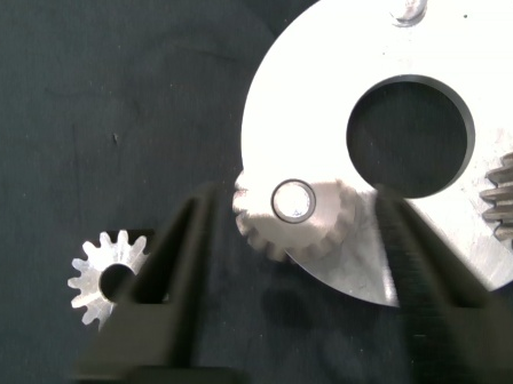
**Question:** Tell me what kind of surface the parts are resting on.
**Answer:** They are on a dark, lightly scuffed surface.

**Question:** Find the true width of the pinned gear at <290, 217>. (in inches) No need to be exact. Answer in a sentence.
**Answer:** I'd say 1 in.

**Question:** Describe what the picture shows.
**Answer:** Silver metal gears and a large pale metal disc with a central hole are seen from above on a dark surface, with blurry dark gripper fingers in the foreground.

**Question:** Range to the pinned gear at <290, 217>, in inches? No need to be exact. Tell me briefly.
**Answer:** Maybe 5 in.

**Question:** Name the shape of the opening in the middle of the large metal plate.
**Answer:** Round

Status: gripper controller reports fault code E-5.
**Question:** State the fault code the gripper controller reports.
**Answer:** The gripper controller reports fault code E-5.

